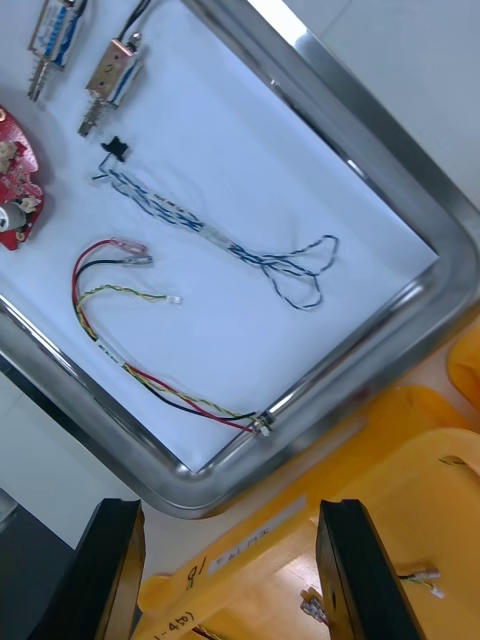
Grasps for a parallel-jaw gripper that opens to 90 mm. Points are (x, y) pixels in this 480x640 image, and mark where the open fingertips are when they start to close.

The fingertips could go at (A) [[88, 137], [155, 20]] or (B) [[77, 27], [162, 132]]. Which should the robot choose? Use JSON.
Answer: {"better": "A", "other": "blocked"}

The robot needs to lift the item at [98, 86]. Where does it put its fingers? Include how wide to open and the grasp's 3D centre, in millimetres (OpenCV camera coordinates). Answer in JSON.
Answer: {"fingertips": [[88, 60], [144, 101]], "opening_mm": 38, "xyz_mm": [-64, -132, 217]}

